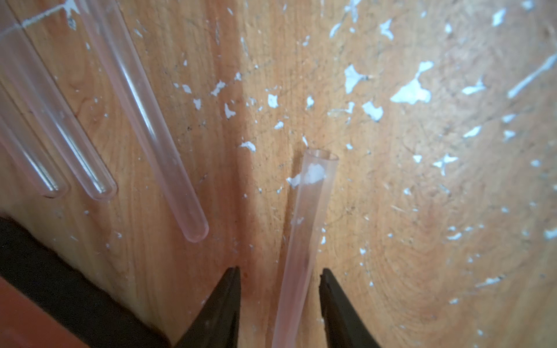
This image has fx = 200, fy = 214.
fingertip plane to the tube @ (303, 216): 0.02 m
the tube lateral side vs the fingertips: right
the tube up/down from approach axis (gripper frame): up by 0.02 m
